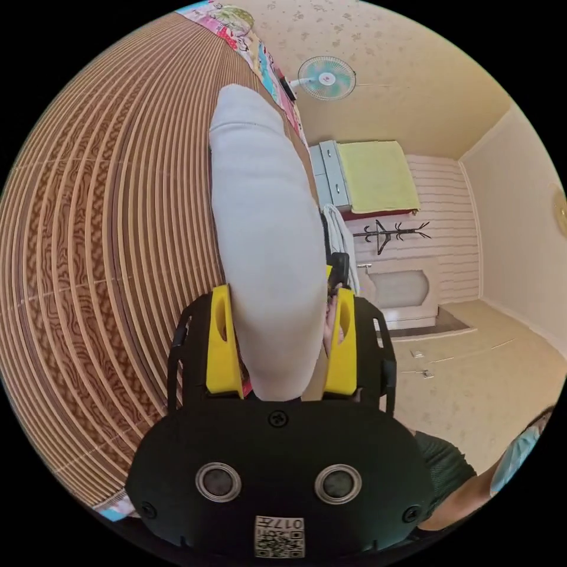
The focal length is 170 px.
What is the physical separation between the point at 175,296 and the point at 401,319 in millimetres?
3490

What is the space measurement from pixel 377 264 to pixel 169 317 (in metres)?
3.029

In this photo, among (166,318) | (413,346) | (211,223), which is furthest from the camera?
(413,346)

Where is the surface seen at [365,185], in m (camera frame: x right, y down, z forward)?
(1.151, -1.502, 1.984)

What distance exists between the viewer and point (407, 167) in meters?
1.729

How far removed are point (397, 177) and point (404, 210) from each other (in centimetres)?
52.5

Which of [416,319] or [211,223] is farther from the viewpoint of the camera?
[416,319]

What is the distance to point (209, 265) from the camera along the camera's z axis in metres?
0.205

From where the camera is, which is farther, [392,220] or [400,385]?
[392,220]

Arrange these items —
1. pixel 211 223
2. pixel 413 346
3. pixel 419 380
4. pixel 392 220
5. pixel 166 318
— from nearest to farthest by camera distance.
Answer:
pixel 166 318 < pixel 211 223 < pixel 419 380 < pixel 413 346 < pixel 392 220

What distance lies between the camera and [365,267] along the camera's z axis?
2.670 meters

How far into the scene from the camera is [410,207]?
1903mm

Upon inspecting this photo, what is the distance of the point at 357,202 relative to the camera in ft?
6.813

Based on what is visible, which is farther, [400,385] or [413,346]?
[413,346]

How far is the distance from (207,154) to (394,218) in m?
3.037

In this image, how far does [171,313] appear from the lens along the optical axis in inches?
5.85

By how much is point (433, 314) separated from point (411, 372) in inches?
83.95

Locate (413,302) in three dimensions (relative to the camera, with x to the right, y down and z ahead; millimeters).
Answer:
(2349, 240, 2567)

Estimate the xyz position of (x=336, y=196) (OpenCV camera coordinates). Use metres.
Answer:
(0.680, -1.262, 2.020)

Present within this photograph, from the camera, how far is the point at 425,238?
2.235 m

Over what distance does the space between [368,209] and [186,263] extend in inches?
100.79

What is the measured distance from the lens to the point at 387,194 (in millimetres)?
1945

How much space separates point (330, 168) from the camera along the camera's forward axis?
1947 mm
